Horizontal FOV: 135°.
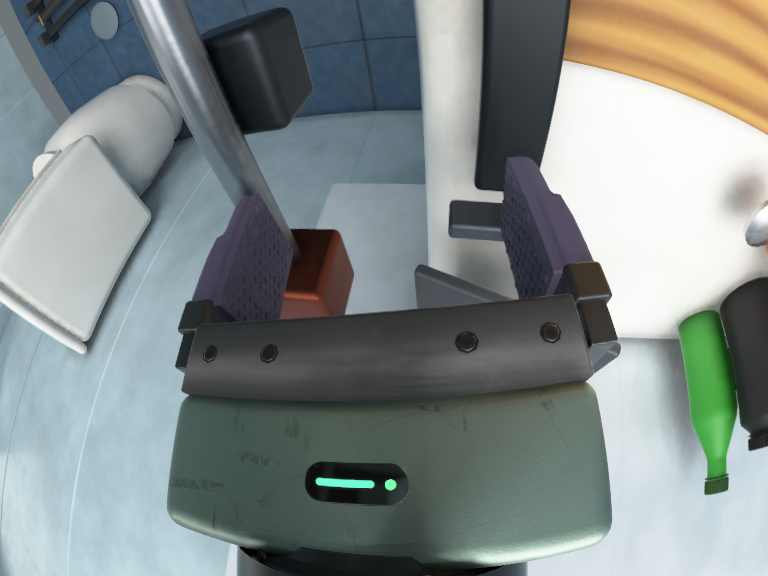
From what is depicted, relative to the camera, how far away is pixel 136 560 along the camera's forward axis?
1.192ft

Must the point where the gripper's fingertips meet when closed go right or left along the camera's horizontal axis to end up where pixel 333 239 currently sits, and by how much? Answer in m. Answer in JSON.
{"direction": "left", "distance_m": 0.030}

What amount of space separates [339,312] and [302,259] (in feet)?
0.14

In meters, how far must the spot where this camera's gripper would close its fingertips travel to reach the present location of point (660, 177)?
0.19

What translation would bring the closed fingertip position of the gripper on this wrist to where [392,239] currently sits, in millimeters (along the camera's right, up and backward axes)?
(12, 40, -352)

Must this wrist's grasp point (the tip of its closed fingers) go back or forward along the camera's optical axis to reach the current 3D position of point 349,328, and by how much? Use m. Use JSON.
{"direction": "back", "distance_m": 0.058}

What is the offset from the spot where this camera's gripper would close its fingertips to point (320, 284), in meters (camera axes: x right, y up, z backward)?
(-0.034, -0.031, -0.043)

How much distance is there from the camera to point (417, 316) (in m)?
0.07

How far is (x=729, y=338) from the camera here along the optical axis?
21.7 cm

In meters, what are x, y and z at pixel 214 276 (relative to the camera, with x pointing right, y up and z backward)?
(-0.055, 0.004, -0.096)

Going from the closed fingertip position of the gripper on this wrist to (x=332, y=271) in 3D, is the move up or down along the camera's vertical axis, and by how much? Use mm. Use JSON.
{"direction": "down", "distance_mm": 23}

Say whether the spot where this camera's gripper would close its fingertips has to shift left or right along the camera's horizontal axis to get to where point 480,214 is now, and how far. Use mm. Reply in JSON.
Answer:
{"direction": "right", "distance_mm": 52}

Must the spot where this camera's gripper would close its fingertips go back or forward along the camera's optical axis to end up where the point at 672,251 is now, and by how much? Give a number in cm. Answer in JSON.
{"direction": "forward", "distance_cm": 7.7}

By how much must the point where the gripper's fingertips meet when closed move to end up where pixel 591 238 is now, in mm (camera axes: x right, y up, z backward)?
(163, 7, -92)

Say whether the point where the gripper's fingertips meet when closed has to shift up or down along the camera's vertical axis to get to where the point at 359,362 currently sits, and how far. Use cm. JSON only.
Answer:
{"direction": "down", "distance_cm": 4.7}

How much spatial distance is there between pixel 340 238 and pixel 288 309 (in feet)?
0.17

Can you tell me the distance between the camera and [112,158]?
736 millimetres

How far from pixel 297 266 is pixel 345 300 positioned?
4.4 centimetres

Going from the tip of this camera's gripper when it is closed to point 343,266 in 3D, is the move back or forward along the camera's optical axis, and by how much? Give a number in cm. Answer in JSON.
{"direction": "forward", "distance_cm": 7.3}

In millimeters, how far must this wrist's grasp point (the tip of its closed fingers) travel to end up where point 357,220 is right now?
391
